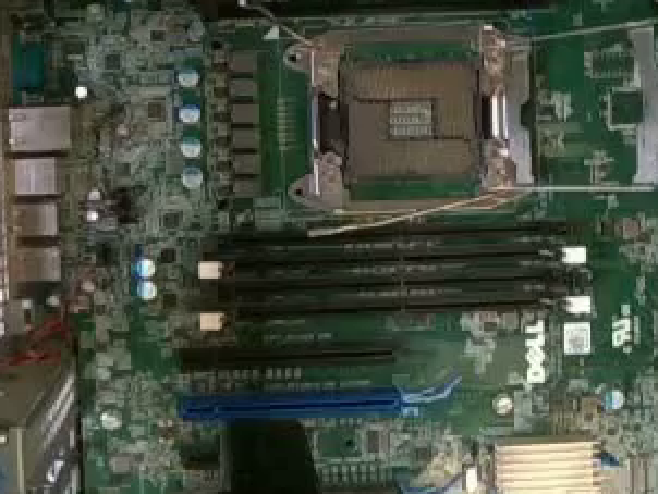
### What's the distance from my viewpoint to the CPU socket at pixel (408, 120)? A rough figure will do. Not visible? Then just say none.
About 0.36m from the camera.

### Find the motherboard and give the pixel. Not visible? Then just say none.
(136, 153)

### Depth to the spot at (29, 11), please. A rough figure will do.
Its depth is about 0.33m.

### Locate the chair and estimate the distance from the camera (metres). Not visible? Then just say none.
none

